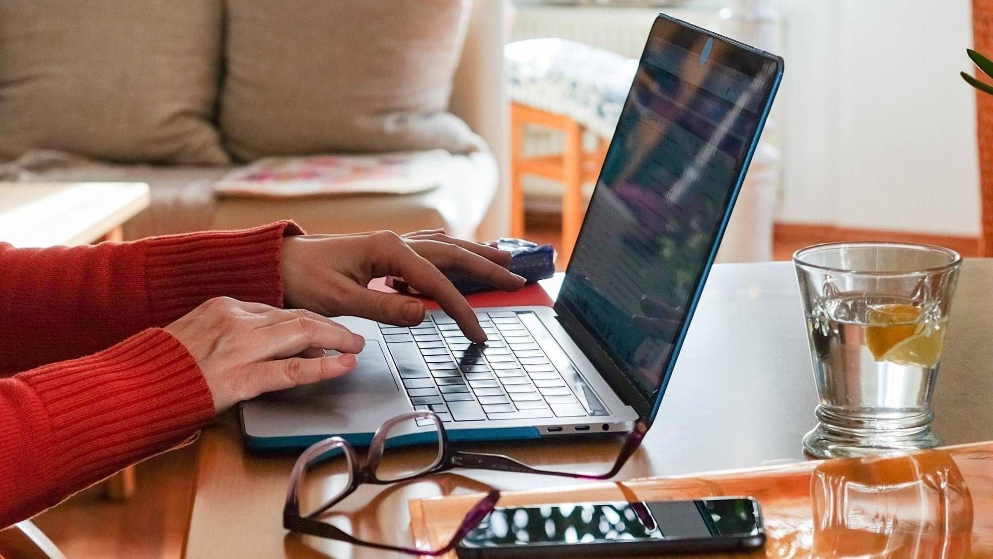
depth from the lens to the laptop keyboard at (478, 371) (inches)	36.4
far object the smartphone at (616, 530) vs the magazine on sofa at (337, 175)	magazine on sofa
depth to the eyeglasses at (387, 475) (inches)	31.2
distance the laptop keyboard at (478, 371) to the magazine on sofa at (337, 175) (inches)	47.1
